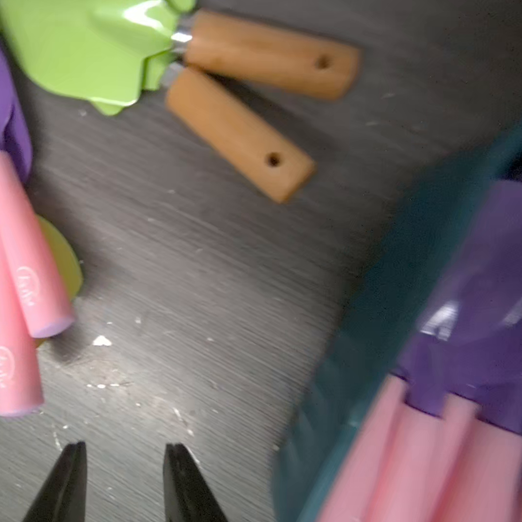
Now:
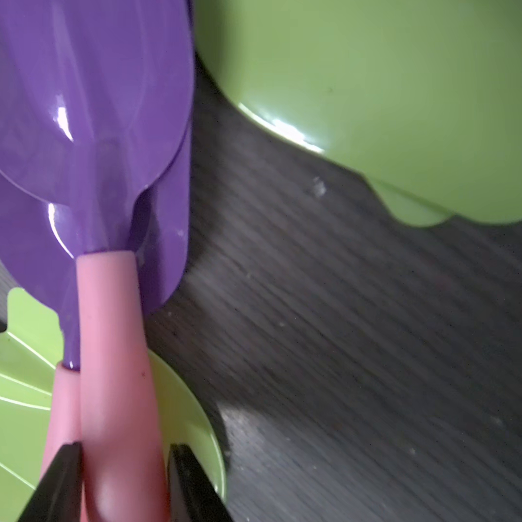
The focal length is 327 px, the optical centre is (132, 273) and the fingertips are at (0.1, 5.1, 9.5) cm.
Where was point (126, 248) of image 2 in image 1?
[4, 150]
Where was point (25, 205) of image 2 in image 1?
out of view
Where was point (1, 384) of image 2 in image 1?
out of view
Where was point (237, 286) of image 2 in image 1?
[62, 167]
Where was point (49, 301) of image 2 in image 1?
out of view
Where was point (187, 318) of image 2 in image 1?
[44, 192]
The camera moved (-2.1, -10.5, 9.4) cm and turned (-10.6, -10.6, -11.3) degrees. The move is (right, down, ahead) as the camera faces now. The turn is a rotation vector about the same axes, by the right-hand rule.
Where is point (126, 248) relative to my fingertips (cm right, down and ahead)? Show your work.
In image 1: (4, 150)
Lens distortion: small, but non-square pixels can throw off triangulation
Depth by eye ≈ 9.2 cm
Right of the camera = (x − centre x) × depth ÷ focal length = (126 − 132) × 9.2 ÷ 327 = -0.2 cm
Down from the camera = (y − centre y) × depth ÷ focal length = (248 − 273) × 9.2 ÷ 327 = -0.7 cm
Offset = (right, down, depth) − fingertips = (-0.2, -0.7, 9.2) − (0.1, 5.1, 9.5) = (-0.3, -5.8, -0.3) cm
Is that point where the fingertips would close? no
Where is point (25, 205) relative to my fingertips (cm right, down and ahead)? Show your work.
In image 1: out of view, so can't triangulate
Depth by eye ≈ 10.3 cm
Right of the camera = (x − centre x) × depth ÷ focal length = (25 − 132) × 10.3 ÷ 327 = -3.4 cm
Down from the camera = (y − centre y) × depth ÷ focal length = (205 − 273) × 10.3 ÷ 327 = -2.1 cm
Offset = (right, down, depth) − fingertips = (-3.4, -2.1, 10.3) − (0.1, 5.1, 9.5) = (-3.5, -7.2, 0.8) cm
Is that point where the fingertips would close? no
